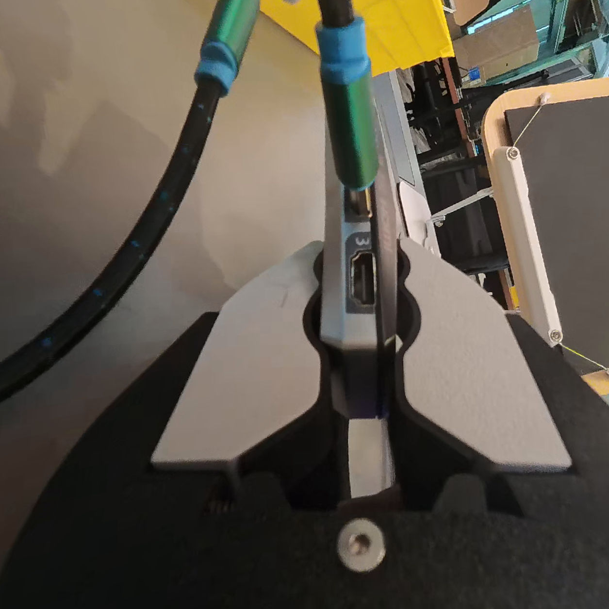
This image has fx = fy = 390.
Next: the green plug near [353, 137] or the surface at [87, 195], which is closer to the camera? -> green plug near [353, 137]
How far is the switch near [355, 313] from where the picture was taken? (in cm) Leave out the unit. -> 8.6
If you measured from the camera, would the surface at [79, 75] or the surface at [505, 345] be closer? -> surface at [505, 345]
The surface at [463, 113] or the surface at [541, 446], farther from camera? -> surface at [463, 113]
